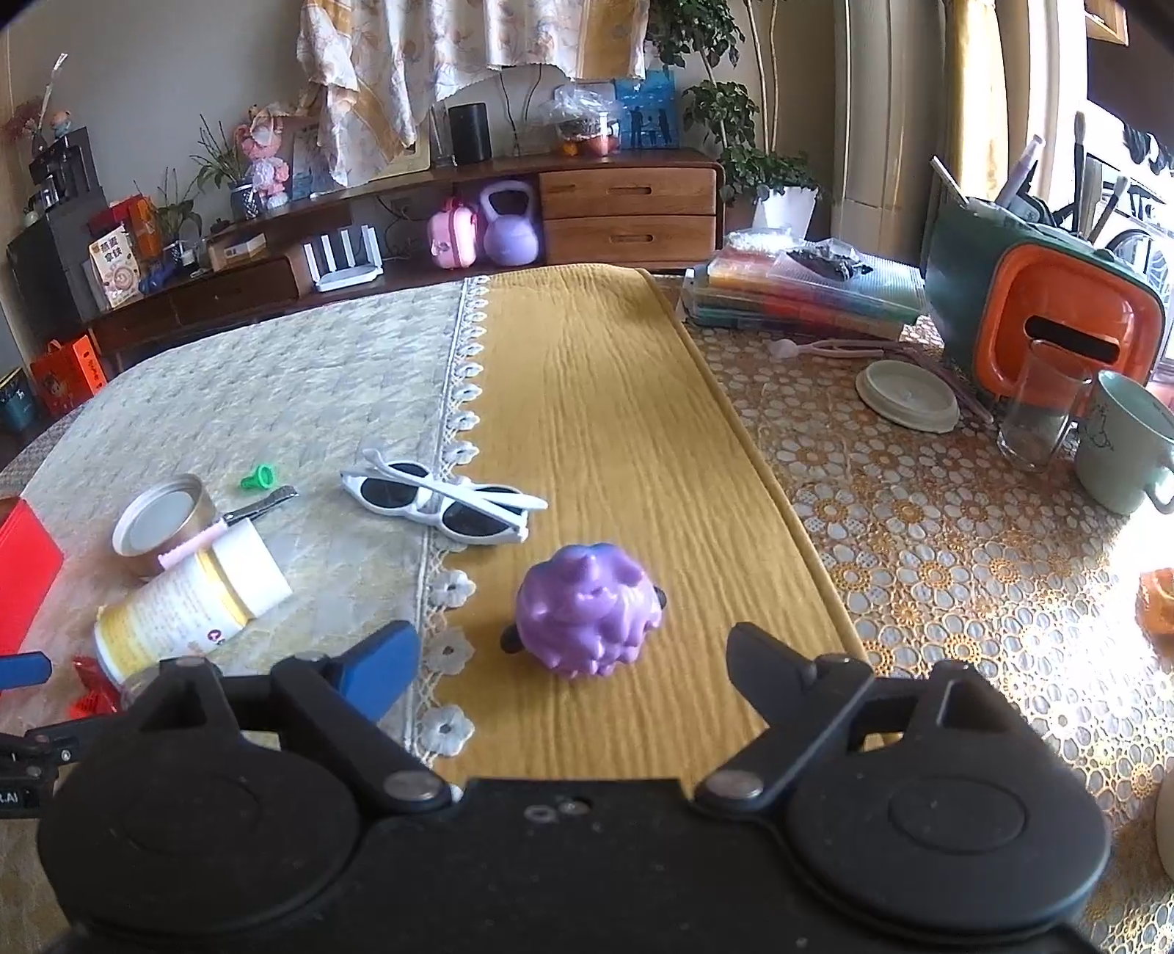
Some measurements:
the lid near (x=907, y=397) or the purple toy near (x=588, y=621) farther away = The lid
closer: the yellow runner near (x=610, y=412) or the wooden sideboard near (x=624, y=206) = The yellow runner
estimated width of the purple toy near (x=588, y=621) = 4.8 cm
